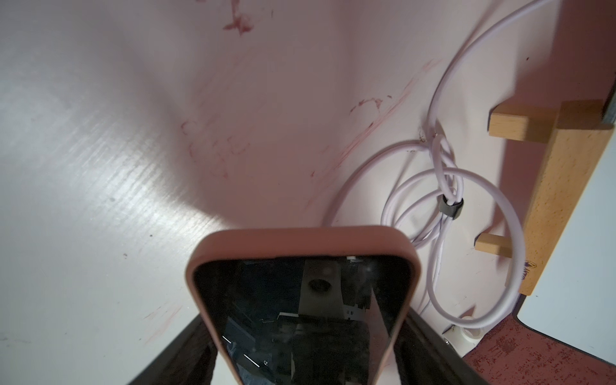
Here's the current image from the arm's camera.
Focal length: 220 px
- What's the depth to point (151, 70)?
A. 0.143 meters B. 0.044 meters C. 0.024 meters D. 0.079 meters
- D
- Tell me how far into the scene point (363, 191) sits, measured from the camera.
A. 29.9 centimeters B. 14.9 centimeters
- B
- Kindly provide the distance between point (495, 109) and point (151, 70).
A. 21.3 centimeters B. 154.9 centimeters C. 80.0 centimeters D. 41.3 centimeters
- A
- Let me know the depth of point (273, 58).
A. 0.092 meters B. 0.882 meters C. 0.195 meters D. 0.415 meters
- A
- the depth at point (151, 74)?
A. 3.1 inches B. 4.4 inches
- A
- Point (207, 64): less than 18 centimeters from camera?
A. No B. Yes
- B
